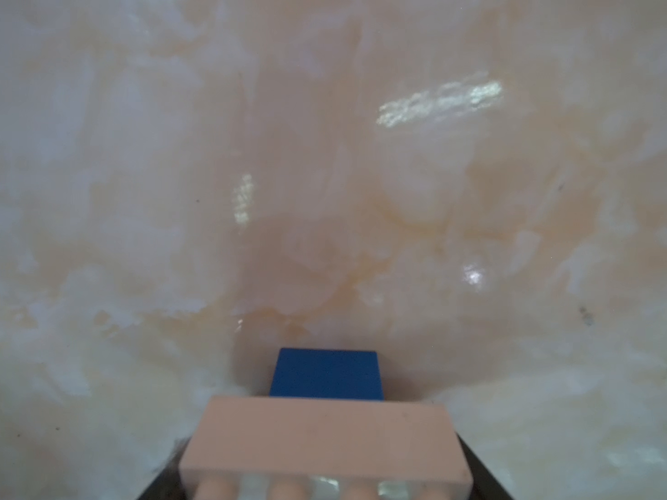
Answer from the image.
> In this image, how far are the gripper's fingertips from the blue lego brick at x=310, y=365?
1.0 inches.
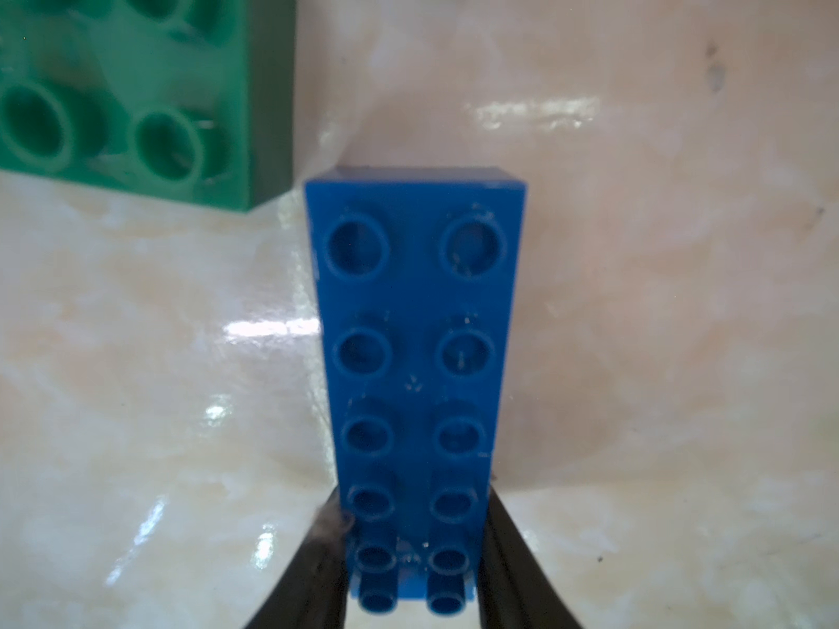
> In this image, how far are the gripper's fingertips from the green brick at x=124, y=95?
3.9 inches.
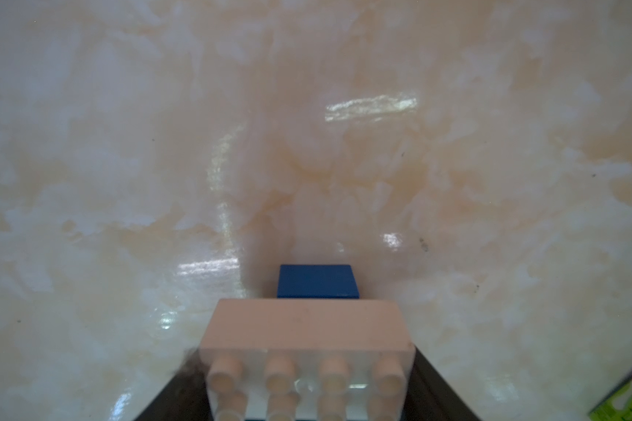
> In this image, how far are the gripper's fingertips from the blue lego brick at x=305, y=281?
1.0 inches.
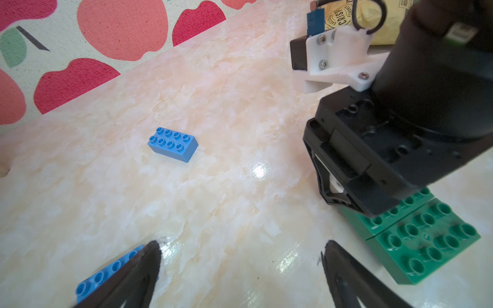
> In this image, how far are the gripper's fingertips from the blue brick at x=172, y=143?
7.1 inches.
